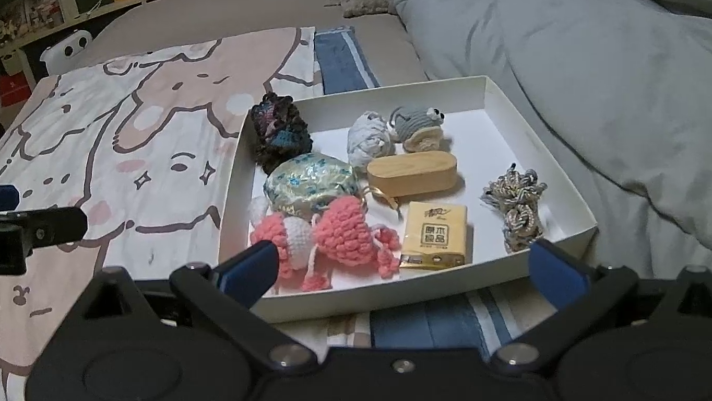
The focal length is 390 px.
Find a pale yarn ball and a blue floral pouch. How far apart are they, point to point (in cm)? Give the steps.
Pale yarn ball: pixel (368, 142), depth ≈ 40.6 cm
Blue floral pouch: pixel (310, 184), depth ≈ 37.2 cm
Offset in the image plane ≈ 6.8 cm
Depth offset = 40.6 − 37.2 = 3.4 cm
Distance = √(offset in the image plane² + depth offset²) = √(6.8² + 3.4²) = 7.6 cm
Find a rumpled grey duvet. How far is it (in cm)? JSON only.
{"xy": [582, 20], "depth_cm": 44.6}
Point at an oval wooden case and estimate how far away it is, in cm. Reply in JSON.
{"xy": [412, 174], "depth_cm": 37.6}
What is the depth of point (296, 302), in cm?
26.6
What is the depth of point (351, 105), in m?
0.48
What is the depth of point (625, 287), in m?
0.07
